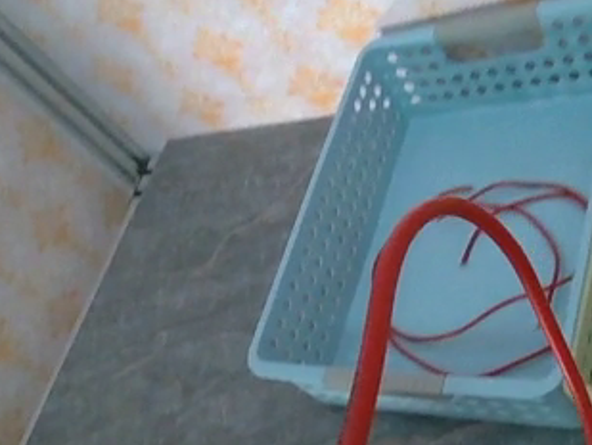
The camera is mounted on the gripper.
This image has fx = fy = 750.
The depth of point (x=384, y=68) is 617mm.
The camera depth at point (x=495, y=351) is 482mm.
The estimated depth of point (x=387, y=223) from the camera is 597mm.
Out of point (x=522, y=413) and point (x=489, y=6), closest to the camera is point (x=522, y=413).
